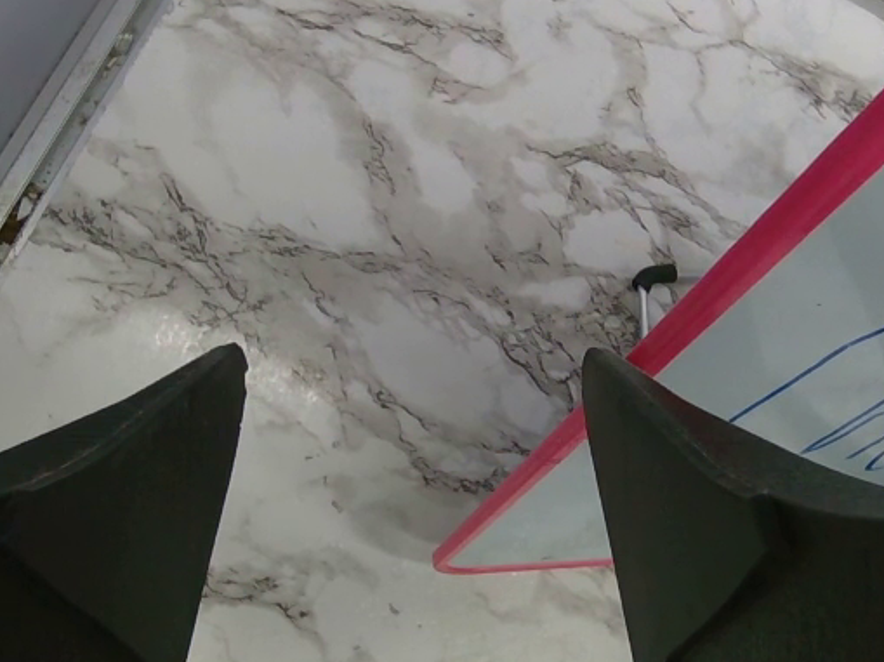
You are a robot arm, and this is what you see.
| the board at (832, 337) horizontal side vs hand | right |
